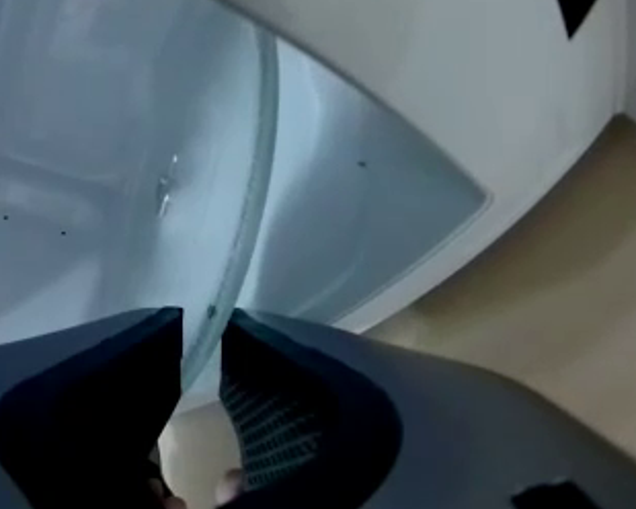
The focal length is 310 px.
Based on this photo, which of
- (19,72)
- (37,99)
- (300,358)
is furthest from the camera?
(37,99)

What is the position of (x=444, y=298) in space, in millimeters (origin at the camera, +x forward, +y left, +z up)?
(118, -45, -17)

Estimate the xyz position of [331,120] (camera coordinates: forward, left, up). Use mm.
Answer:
(101, -6, 45)

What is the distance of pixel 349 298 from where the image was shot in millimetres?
96

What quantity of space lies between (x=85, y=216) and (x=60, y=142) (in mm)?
91

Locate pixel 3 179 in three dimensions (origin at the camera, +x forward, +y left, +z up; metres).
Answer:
(0.207, 0.327, 0.056)

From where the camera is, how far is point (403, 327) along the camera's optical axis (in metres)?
0.128

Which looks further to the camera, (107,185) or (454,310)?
(107,185)

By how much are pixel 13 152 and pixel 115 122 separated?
0.425 feet

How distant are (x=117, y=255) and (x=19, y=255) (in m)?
0.102

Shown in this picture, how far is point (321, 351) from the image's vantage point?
82 millimetres

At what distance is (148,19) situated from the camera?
0.603 ft

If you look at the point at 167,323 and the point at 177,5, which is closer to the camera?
the point at 167,323

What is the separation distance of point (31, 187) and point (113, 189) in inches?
3.83

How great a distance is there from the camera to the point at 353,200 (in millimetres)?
97

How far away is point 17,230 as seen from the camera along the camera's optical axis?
215mm

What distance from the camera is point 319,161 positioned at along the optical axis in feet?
0.347

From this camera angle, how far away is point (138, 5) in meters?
0.169

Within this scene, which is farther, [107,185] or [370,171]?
[107,185]

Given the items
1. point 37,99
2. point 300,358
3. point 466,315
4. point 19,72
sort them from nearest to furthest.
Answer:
point 300,358
point 466,315
point 19,72
point 37,99

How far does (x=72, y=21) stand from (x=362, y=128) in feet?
0.885

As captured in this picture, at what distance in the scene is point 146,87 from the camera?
233mm

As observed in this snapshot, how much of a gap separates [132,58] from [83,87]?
0.061 meters
